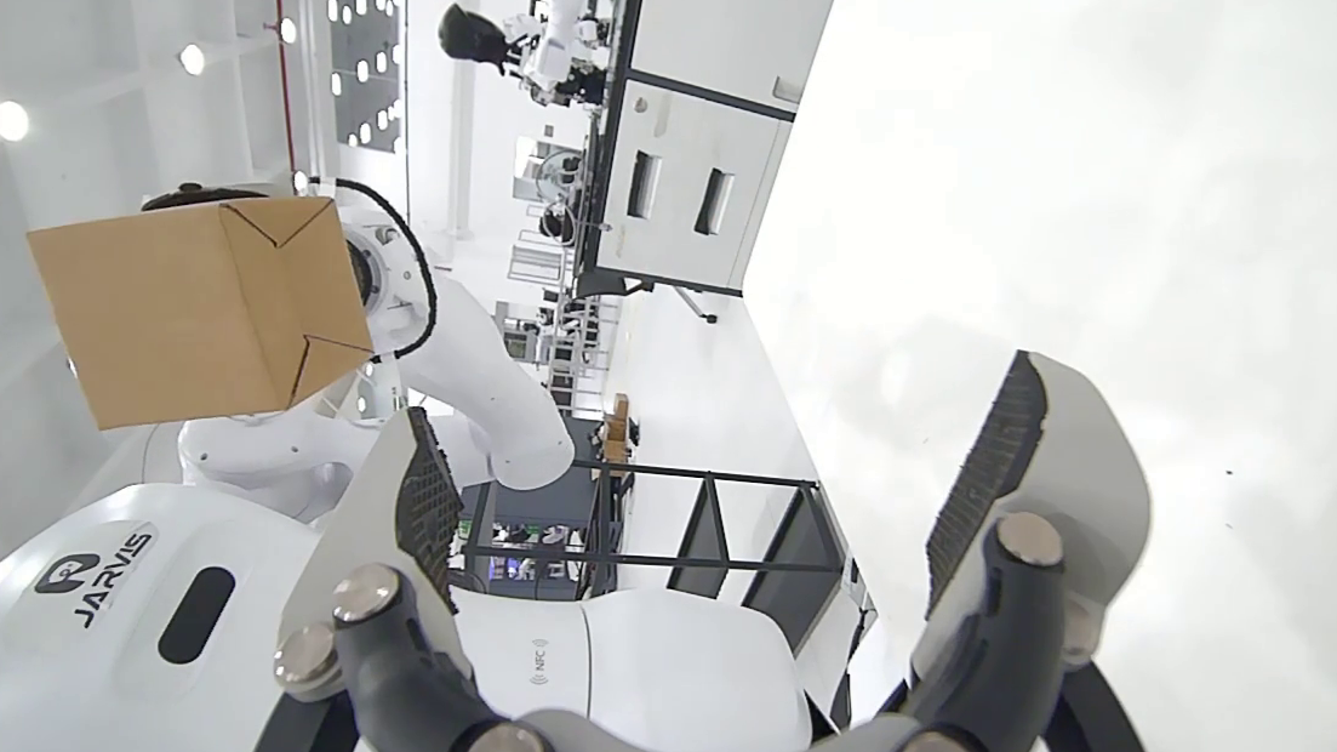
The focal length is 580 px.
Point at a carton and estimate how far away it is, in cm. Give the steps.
Pixel: (203, 312)
Edges: (188, 207), (216, 417)
Span in pixels = sqrt((216 - 188)^2 + (417 - 207)^2) = 212 px
True span: about 8.1 cm
Depth = focal length * true span / span in pixels = 580 * 8.1 / 212 = 22.2 cm
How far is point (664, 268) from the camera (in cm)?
113.0
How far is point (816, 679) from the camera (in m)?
1.833
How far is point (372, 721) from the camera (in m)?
0.064
